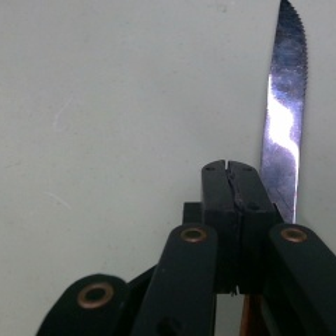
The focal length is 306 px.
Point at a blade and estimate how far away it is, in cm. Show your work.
Position in the image: (286, 105)
Opposite edges: (266, 109), (302, 112)
Apparent size = sqrt((302 - 266)^2 + (112 - 109)^2) = 36 px
True size ≈ 1.4 cm
Depth = focal length * true size / apparent size = 306 * 1.4 / 36 = 11.9 cm
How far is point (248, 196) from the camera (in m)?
0.081
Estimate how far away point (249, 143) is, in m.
0.121
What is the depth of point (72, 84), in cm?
14.7
